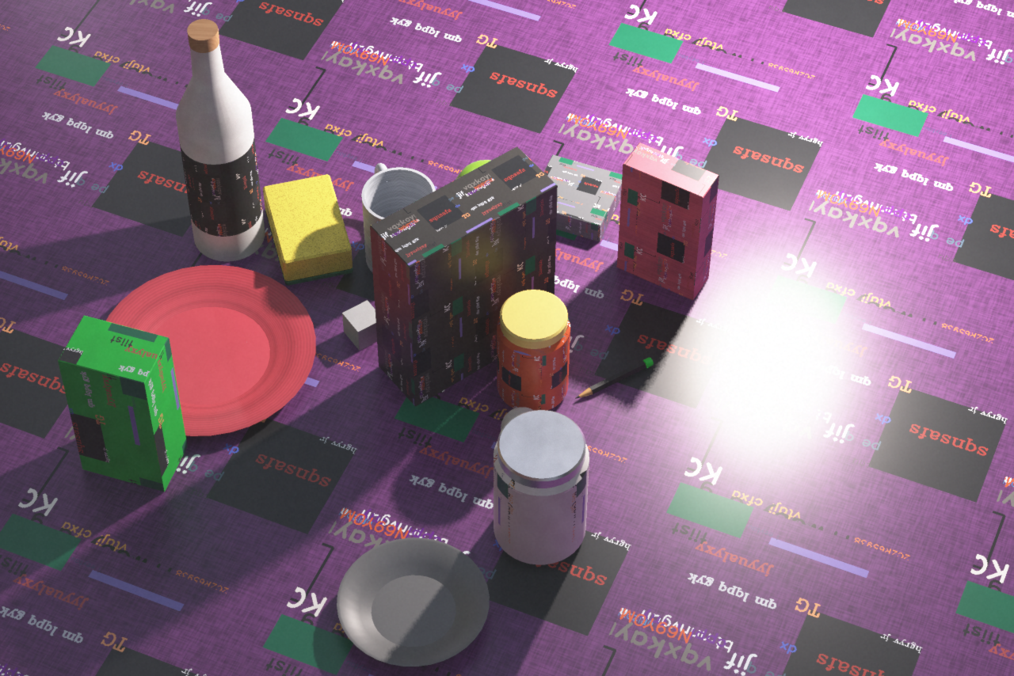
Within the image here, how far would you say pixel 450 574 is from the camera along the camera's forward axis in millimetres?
2294

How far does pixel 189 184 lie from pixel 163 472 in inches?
12.58

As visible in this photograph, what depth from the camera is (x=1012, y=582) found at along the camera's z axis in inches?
90.64

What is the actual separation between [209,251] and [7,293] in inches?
8.46

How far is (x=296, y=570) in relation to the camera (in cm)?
230.9

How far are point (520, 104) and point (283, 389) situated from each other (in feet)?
1.576

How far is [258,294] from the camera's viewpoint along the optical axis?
2.511 metres

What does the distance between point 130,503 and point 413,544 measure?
28.7cm

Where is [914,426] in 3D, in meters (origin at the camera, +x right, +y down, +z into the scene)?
(0.409, 0.089, 2.420)

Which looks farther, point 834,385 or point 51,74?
point 51,74

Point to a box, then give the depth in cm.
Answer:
(123, 402), 226.6 cm

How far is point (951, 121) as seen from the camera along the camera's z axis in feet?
8.820

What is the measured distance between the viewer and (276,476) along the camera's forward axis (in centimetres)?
237.9

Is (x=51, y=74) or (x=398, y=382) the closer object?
(x=398, y=382)

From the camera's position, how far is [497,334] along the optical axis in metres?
2.369

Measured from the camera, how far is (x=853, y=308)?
251.7cm

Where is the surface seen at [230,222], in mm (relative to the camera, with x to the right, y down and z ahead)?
(-287, -121, 2508)

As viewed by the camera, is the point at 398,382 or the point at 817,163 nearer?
the point at 398,382
